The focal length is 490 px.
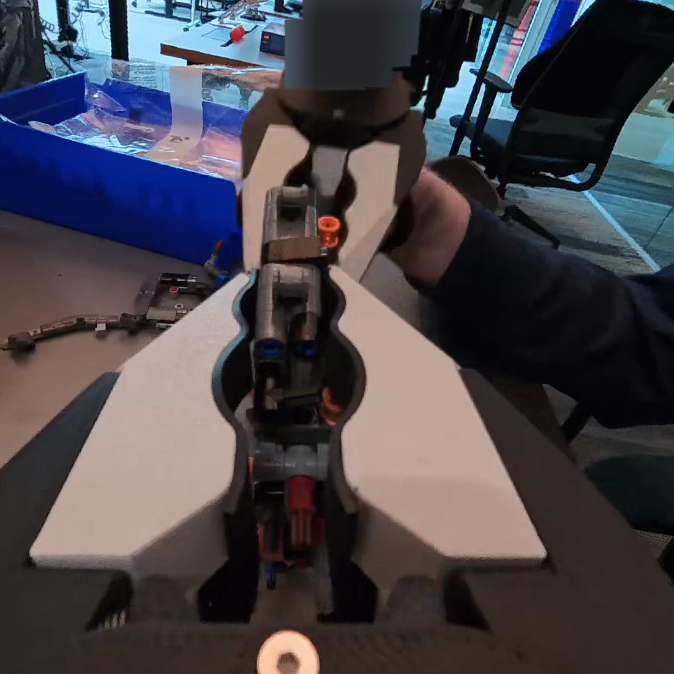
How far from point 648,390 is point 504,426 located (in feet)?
1.36

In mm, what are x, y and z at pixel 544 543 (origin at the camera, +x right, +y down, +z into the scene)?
(26, 27, 68)

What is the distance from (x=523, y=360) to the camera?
0.43m

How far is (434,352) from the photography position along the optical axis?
101 mm

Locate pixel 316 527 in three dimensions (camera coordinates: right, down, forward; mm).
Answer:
(-6, 48, 127)

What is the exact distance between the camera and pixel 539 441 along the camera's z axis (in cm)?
8.3

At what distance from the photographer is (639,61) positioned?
1790mm

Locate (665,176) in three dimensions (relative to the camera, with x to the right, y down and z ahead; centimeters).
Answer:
(238.6, -120.0, 385.9)

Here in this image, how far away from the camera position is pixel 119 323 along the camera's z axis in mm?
387

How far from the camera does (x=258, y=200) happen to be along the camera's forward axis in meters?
0.23

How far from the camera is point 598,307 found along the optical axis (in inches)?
16.11

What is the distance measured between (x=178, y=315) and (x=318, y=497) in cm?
30.7

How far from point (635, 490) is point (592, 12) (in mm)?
1693

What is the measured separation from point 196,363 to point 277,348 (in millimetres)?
25

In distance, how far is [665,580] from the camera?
66 millimetres

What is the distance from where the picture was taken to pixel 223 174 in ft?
1.72
